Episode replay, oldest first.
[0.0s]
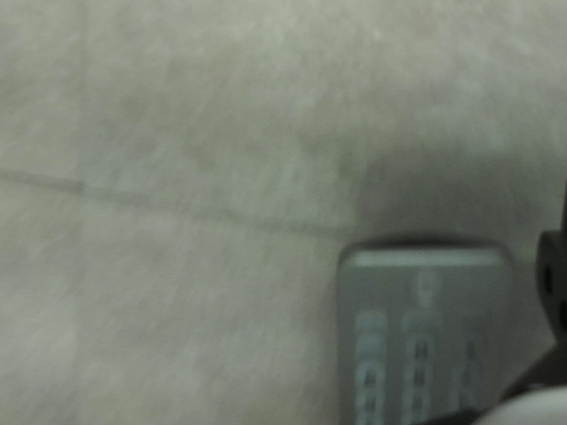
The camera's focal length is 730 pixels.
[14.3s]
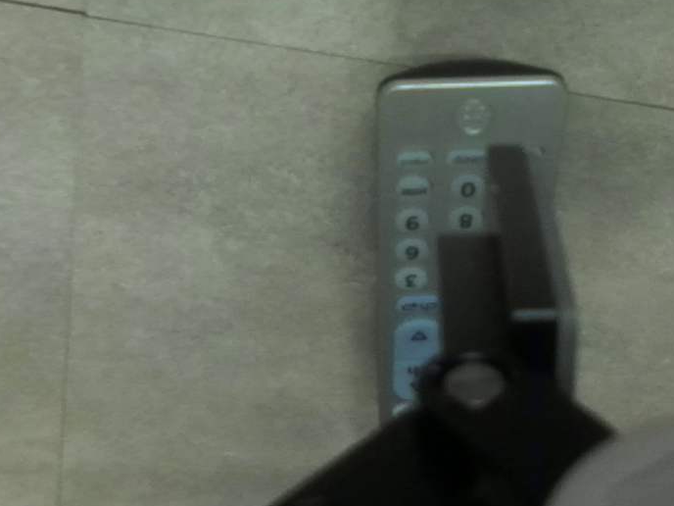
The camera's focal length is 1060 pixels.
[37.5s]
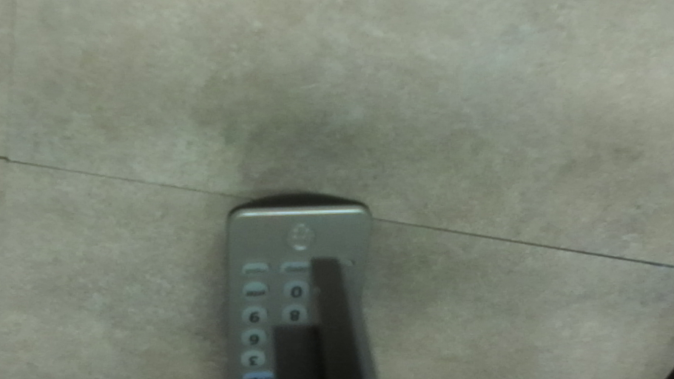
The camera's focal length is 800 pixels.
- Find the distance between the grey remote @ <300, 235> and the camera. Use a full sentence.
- From where the picture was taken, the grey remote @ <300, 235> is about 267 millimeters away.
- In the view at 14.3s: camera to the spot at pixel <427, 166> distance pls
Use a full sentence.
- The depth of the spot at pixel <427, 166> is 273 millimeters.
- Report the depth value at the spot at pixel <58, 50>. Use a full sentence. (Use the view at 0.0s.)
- Relative to the camera, the spot at pixel <58, 50> sits at a depth of 188 millimeters.
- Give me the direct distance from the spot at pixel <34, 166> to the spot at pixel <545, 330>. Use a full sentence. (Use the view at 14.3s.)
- As the crow flies, the spot at pixel <34, 166> to the spot at pixel <545, 330> is 226 millimeters.
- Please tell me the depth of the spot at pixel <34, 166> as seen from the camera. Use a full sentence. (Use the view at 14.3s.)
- Looking through the camera, the spot at pixel <34, 166> is about 307 millimeters away.
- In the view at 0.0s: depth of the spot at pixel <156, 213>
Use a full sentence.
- From the lens, the spot at pixel <156, 213> is about 213 millimeters away.
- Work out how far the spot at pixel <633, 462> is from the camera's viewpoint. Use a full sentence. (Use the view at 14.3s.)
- The spot at pixel <633, 462> lies at roughly 78 millimeters from the camera.
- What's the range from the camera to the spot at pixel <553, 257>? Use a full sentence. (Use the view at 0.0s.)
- The picture puts the spot at pixel <553, 257> at a depth of 138 millimeters.
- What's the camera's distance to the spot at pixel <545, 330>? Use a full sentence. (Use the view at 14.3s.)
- The spot at pixel <545, 330> has a depth from the camera of 110 millimeters.
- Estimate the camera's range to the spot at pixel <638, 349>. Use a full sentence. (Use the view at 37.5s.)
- Measured from the camera, the spot at pixel <638, 349> is 364 millimeters away.
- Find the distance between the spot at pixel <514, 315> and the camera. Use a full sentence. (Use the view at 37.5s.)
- The z-distance from the camera to the spot at pixel <514, 315> is 341 millimeters.
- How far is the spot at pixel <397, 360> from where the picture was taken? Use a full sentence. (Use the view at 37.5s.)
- The range from the camera to the spot at pixel <397, 360> is 346 millimeters.
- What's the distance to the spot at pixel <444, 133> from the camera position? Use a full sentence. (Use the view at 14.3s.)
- Seen from the camera, the spot at pixel <444, 133> lies at a depth of 266 millimeters.
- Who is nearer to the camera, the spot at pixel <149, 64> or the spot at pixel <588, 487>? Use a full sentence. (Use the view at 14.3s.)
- Between the spot at pixel <149, 64> and the spot at pixel <588, 487>, the lens is nearest to the spot at pixel <588, 487>.
